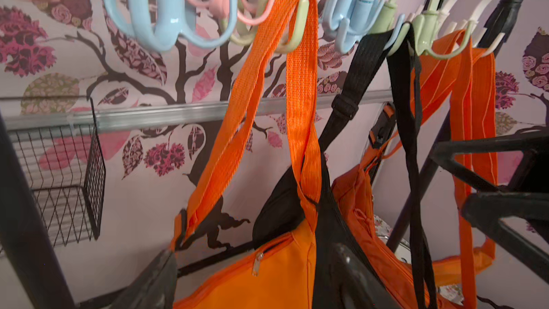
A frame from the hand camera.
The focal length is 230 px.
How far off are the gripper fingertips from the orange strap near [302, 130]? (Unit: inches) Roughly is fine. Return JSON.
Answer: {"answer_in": 6}
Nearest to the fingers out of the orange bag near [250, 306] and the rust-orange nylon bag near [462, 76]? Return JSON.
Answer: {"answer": "orange bag"}
